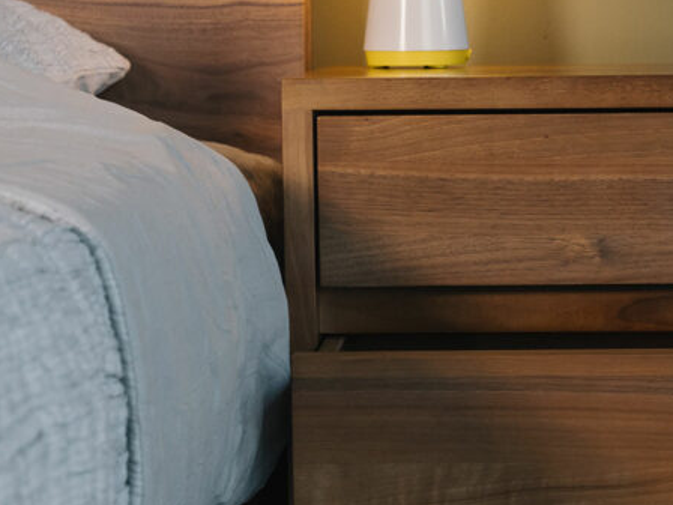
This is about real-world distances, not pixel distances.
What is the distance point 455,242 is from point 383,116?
13 cm

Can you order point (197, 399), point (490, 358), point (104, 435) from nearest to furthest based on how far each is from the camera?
point (104, 435) < point (197, 399) < point (490, 358)

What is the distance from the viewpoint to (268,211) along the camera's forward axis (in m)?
1.60

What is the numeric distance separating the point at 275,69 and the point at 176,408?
2.61ft

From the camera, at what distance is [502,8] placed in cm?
183

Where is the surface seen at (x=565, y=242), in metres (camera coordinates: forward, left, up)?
(1.40, -0.20, 0.01)

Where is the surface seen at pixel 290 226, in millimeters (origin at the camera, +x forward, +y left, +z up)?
(1420, 40, 23)

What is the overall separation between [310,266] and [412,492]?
0.76 feet

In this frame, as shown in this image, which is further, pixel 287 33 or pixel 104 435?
pixel 287 33

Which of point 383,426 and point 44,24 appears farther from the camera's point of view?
point 44,24

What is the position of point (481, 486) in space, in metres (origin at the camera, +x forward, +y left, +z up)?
(1.32, -0.12, -0.20)

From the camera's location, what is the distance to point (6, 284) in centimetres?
85

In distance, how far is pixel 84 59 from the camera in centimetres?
165

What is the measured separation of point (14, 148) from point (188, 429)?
0.88 ft

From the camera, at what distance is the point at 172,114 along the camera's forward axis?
1814mm

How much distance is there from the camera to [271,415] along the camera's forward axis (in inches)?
53.9

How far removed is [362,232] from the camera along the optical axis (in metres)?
1.42

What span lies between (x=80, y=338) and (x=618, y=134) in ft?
2.08

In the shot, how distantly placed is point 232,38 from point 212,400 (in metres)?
0.72

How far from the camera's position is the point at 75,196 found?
3.43ft

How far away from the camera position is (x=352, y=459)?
133 centimetres

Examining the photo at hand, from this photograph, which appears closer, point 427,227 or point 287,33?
point 427,227

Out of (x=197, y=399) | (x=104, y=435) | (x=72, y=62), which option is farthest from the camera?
(x=72, y=62)
